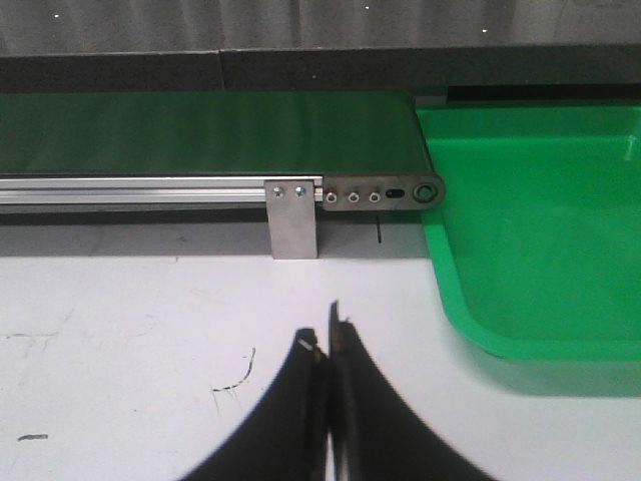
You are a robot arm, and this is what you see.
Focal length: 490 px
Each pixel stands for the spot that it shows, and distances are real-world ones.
straight-line distance the point at <516, 446> to the point at <107, 224> - 335mm.
direct distance the point at <264, 175>–the point at <438, 108> - 249mm.
the point at <543, 338> distance from viewpoint - 300mm.
